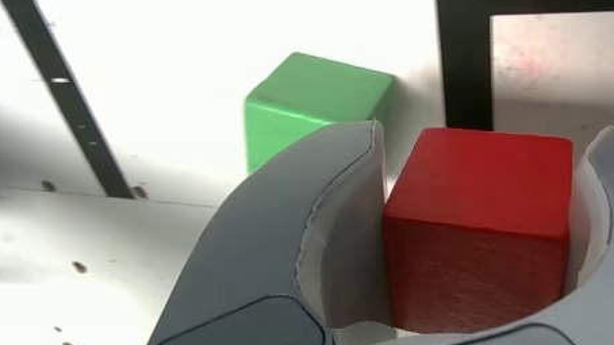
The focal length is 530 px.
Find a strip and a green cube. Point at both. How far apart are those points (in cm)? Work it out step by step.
Strip: at (38, 39), depth ≈ 23.3 cm
Green cube: at (316, 103), depth ≈ 17.1 cm
Gap in the image plane ≈ 13.7 cm
Depth gap = 23.3 − 17.1 = 6.2 cm
Total distance = √(gap in the image plane² + depth gap²) = √(13.7² + 6.2²) = 15.0 cm
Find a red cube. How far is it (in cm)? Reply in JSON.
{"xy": [481, 222], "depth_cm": 10.9}
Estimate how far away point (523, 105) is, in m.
0.186
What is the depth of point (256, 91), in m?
0.173
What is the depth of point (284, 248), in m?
0.083
